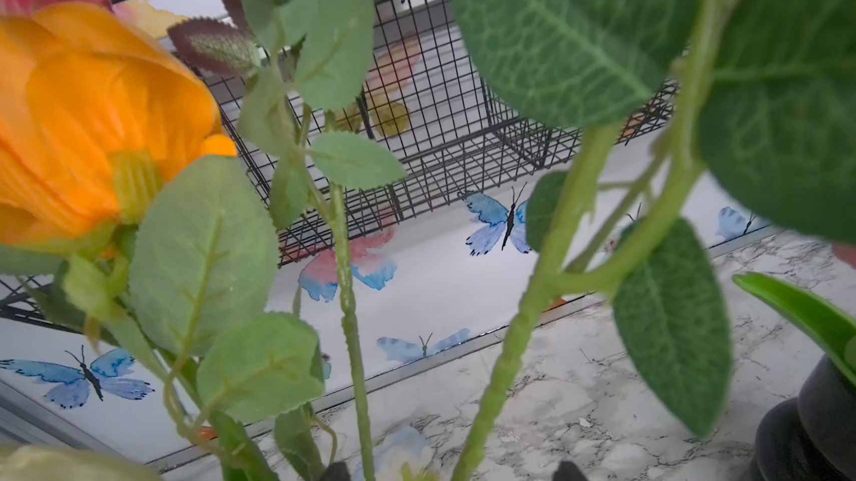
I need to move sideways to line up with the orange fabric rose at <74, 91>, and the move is 0.096m left.
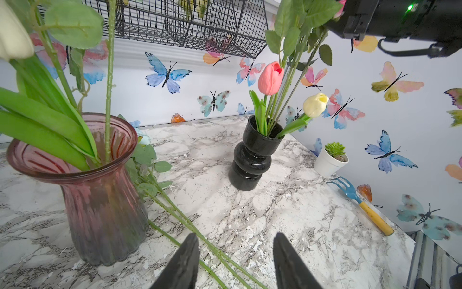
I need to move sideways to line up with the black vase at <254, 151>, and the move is 0.050m right.
